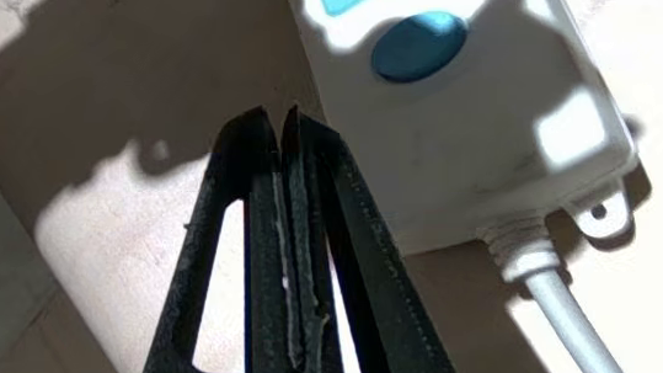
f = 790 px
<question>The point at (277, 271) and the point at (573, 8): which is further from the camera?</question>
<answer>point at (573, 8)</answer>
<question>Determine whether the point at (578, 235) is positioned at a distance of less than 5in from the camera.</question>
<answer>no</answer>
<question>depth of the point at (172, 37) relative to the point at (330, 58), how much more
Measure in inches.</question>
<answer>2.4</answer>
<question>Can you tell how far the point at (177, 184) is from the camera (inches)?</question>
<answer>8.6</answer>
